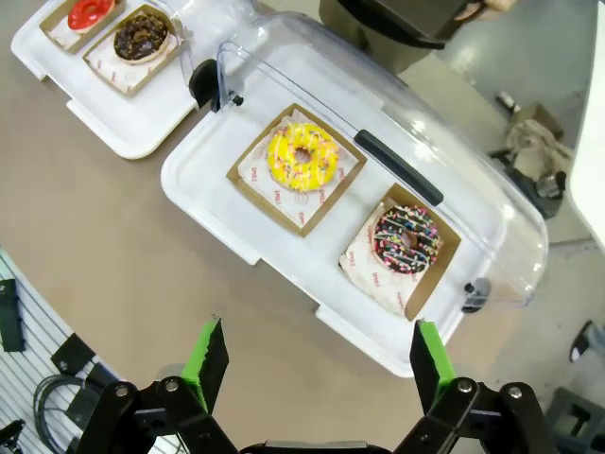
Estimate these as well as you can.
1. Sweeping your eyes across from the right edge, would the dark sprinkled donut seen at (406, 235) be seen after or before the midpoint? Answer in JSON.
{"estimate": "before"}
2. Would the red donut seen at (87, 13) have to move leftward in the image to sit directly above or below the yellow donut seen at (303, 151)? Answer in JSON.
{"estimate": "no"}
3. Approaching the dark sprinkled donut seen at (406, 235) to sweep it over to the yellow donut seen at (303, 151): come at it from the right or left, in camera terms? Answer in JSON.
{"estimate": "right"}
4. Ranking the objects by how close they appear to the image's bottom edge, closest first, does the yellow donut seen at (303, 151) rank above the red donut seen at (87, 13)? Answer in JSON.
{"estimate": "yes"}
5. Which direction of camera yaw, right or left, would take the red donut seen at (87, 13) farther from the middle of the image? Answer in JSON.
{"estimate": "right"}
